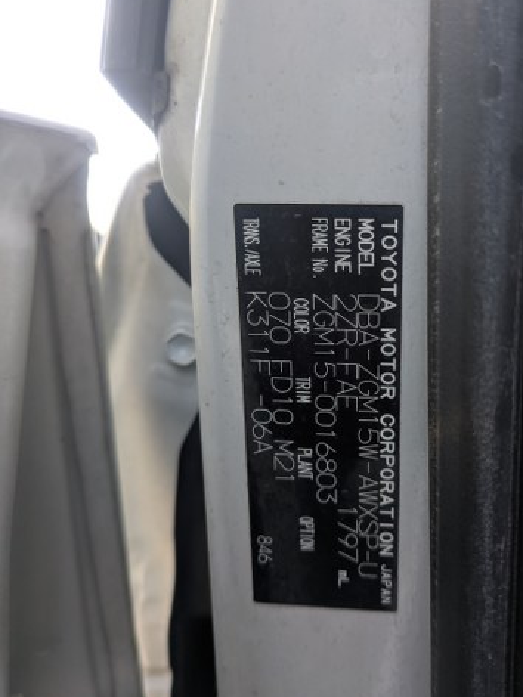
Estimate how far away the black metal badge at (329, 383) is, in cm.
16.3
